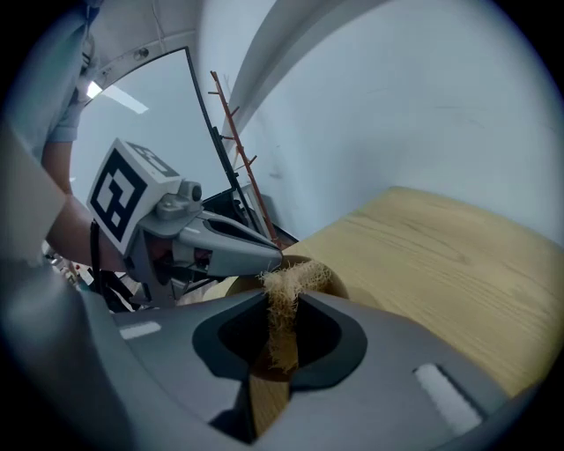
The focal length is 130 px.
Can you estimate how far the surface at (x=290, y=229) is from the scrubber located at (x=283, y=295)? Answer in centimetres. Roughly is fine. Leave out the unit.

133

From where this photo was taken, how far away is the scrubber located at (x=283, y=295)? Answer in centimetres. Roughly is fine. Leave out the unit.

9

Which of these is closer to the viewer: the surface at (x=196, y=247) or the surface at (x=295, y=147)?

surface at (x=196, y=247)

